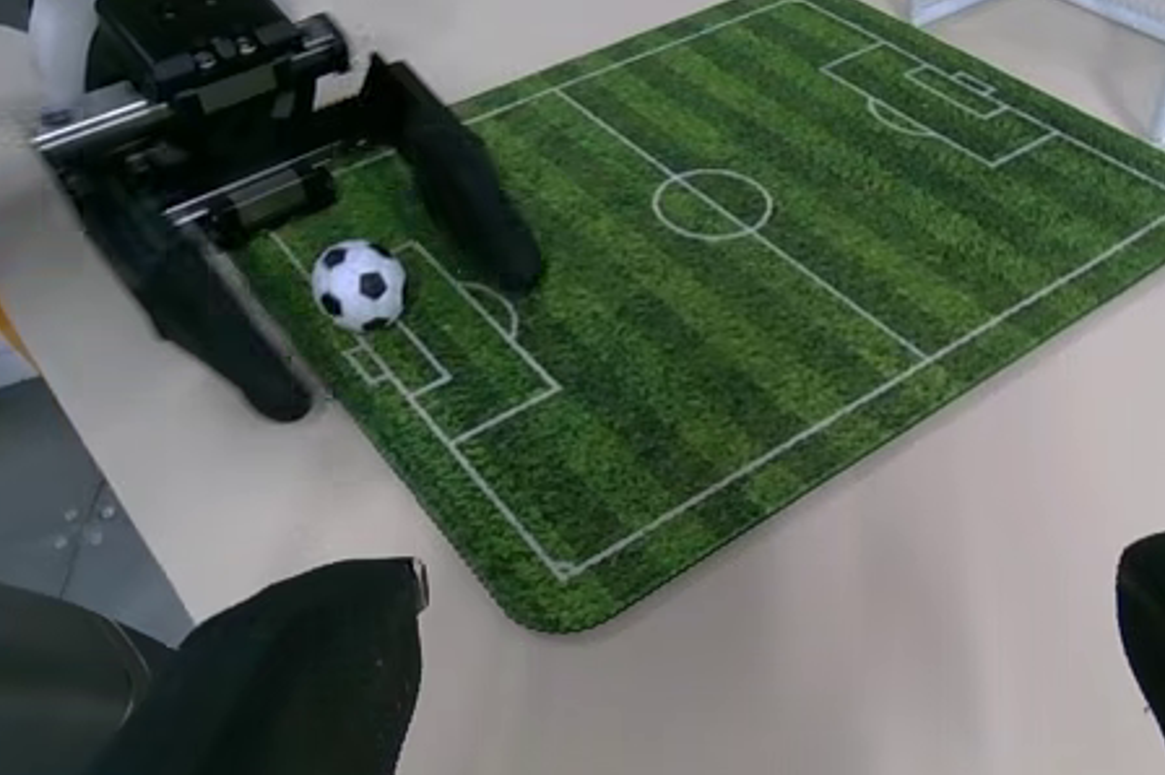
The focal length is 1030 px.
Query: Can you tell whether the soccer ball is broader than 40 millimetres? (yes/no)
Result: no
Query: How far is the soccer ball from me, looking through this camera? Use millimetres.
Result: Maybe 253 millimetres.
